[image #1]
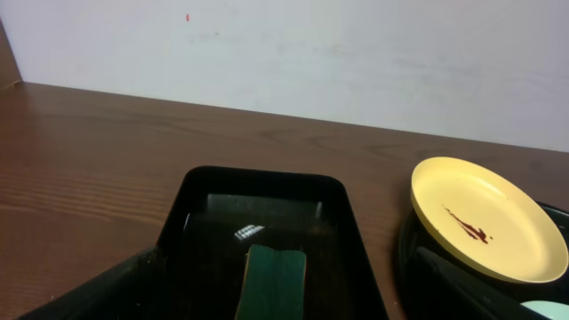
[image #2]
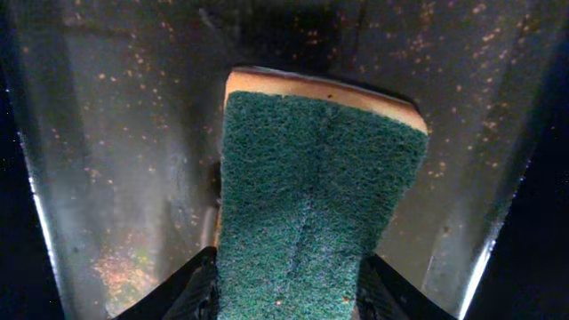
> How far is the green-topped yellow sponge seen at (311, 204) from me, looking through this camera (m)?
0.079 m.
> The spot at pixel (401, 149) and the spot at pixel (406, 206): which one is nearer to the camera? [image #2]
The spot at pixel (401, 149).
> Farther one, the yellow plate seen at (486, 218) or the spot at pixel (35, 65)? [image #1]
The spot at pixel (35, 65).
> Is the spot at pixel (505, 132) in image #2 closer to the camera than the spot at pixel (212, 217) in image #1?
Yes.
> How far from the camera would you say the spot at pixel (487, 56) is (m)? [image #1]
0.522 m.
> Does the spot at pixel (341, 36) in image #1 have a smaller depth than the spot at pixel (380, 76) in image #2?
No.
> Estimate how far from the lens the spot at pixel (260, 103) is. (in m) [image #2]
0.068 m.
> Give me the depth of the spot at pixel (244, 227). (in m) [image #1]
0.323 m.
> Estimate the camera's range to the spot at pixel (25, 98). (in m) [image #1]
0.536 m.
